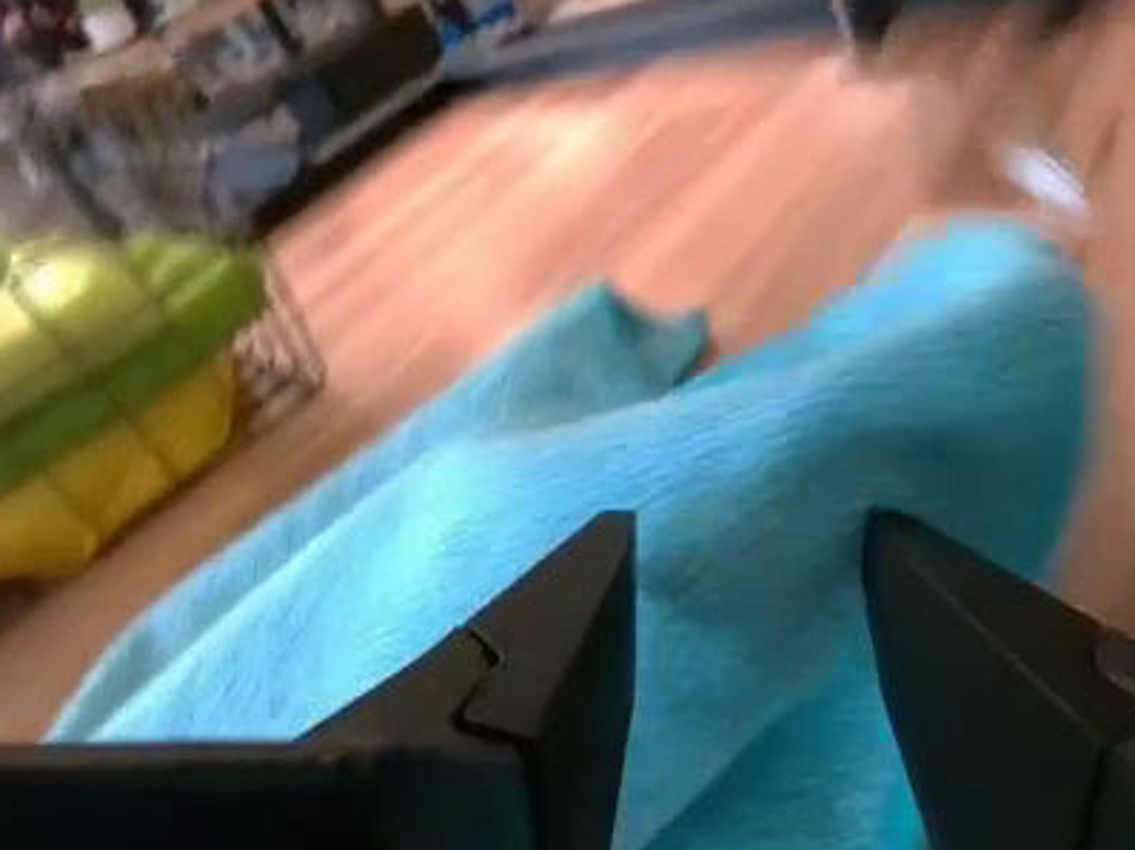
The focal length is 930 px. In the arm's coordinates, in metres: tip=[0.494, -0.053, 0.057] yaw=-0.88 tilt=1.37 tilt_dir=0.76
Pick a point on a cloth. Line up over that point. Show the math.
Cloth: pixel (905, 412)
Going straight down, the gripper lands at: (766, 558)
Offset right in the picture ≈ 0.020 m
Offset up in the picture ≈ 0.010 m
Picture right, in the arm's axes = (cos(yaw), sin(yaw)) = (cos(-0.88), sin(-0.88)) = (0.637, -0.771)
Picture up, in the arm's axes = (-sin(yaw), cos(yaw)) = (0.771, 0.637)
Move = offset right × picture right + offset up × picture up = 0.020 × (0.637, -0.771) + 0.010 × (0.771, 0.637) = (0.020, -0.009) m
Target = tip + move = (0.494, -0.053) + (0.020, -0.009) = (0.514, -0.062) m
Length of the move = √(0.020² + (-0.009)²) = 0.022 m
Already lined up (within 0.02 m)? 0.022 ≥ 0.02, so no
